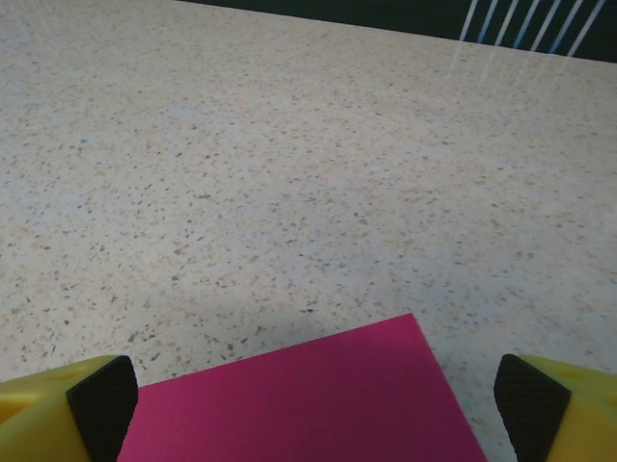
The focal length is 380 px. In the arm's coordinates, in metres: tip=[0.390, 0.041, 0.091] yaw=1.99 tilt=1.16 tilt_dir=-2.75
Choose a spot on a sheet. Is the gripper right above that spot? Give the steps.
Sheet: at (317, 399)
Spot straight below the gripper: (303, 446)
Offset right in the picture ≈ 0.006 m
Offset up in the picture ≈ 0.018 m
Picture right, in the arm's axes = (cos(yaw), sin(yaw)) = (cos(1.99), sin(1.99)) = (-0.407, 0.913)
Picture up, in the arm's axes = (-sin(yaw), cos(yaw)) = (-0.913, -0.407)
Move = offset right × picture right + offset up × picture up = 0.006 × (-0.407, 0.913) + 0.018 × (-0.913, -0.407) = (-0.019, -0.002) m
New position = tip + move = (0.390, 0.041) + (-0.019, -0.002) = (0.371, 0.039) m
Distance to move = √((-0.019)² + (-0.002)²) = 0.019 m
Lined up (within 0.02 m)? 0.019 < 0.02, so yes
